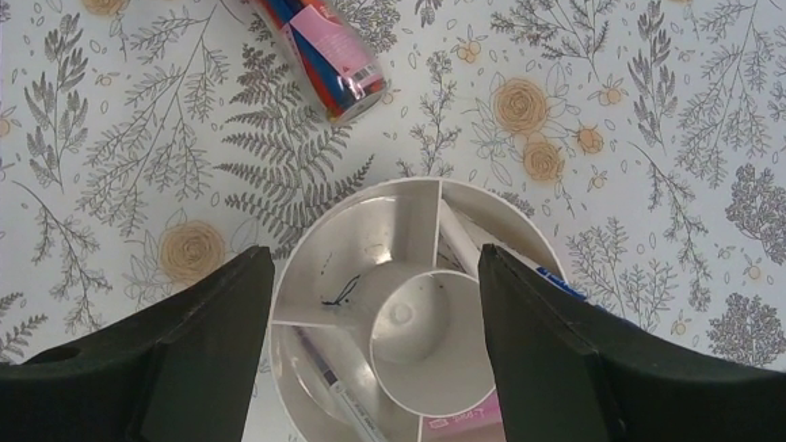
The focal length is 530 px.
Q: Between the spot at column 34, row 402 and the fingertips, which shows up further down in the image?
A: the spot at column 34, row 402
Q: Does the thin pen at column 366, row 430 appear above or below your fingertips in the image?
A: below
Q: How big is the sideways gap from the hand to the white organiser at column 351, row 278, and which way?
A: left 16mm
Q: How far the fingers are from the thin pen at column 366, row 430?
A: roughly 141mm
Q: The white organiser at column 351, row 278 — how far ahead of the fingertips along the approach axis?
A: roughly 80mm
